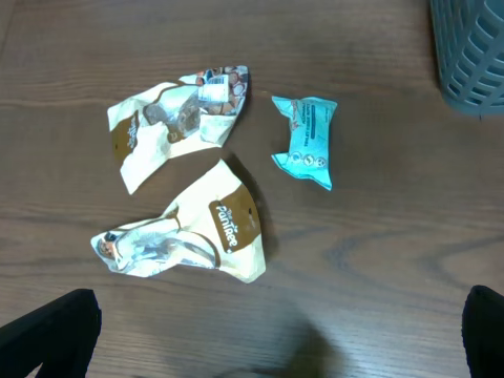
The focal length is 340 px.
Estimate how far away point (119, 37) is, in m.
0.563
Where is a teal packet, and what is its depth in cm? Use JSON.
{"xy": [305, 141], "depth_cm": 40.9}
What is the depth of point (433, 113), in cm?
43.4
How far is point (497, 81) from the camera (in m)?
0.333
